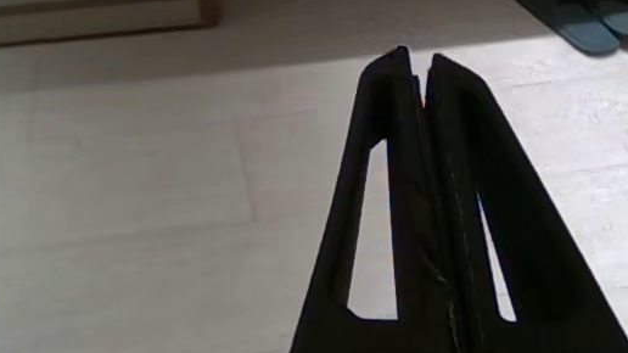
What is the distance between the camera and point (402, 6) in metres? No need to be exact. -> 1.4 metres
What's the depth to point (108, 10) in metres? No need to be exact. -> 1.3 metres
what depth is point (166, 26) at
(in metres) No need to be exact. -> 1.3 metres
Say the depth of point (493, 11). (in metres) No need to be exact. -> 1.4 metres
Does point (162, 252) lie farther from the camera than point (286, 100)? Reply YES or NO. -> NO
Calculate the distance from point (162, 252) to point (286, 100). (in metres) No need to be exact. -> 0.3 metres
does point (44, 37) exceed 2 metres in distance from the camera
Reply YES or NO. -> NO
